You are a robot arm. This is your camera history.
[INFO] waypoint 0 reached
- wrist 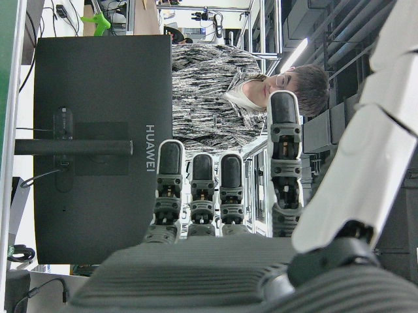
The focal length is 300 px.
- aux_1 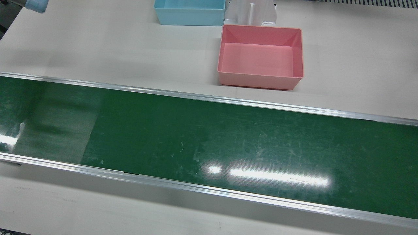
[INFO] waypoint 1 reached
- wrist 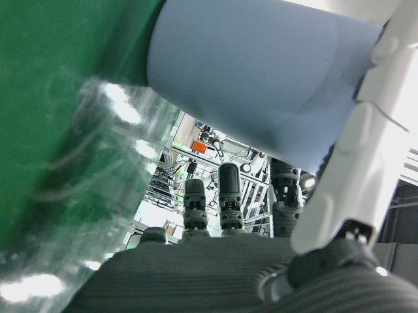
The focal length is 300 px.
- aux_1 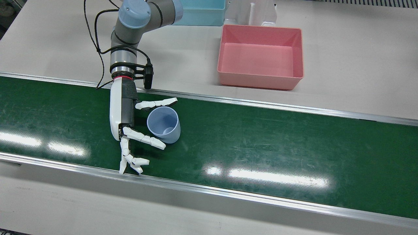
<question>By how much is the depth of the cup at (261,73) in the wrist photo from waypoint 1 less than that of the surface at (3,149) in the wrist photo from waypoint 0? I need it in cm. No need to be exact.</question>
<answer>15</answer>
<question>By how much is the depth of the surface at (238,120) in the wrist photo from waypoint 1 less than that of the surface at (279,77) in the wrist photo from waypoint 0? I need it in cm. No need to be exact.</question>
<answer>116</answer>
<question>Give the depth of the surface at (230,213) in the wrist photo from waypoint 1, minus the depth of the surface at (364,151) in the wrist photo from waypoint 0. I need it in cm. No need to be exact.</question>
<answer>14</answer>
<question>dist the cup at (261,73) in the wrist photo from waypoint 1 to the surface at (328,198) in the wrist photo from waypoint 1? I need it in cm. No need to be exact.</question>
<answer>7</answer>
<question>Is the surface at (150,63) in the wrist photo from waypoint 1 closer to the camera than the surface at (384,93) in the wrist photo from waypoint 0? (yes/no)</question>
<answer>no</answer>
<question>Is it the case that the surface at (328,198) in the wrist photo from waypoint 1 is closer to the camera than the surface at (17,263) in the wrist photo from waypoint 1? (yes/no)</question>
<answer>yes</answer>
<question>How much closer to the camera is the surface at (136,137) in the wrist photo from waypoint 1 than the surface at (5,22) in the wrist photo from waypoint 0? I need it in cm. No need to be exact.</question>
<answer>10</answer>
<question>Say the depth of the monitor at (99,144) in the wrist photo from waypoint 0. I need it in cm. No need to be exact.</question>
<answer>62</answer>
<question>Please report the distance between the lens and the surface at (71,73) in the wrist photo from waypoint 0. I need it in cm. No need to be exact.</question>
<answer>69</answer>
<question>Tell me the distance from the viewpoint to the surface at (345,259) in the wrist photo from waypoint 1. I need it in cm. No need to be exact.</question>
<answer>7</answer>
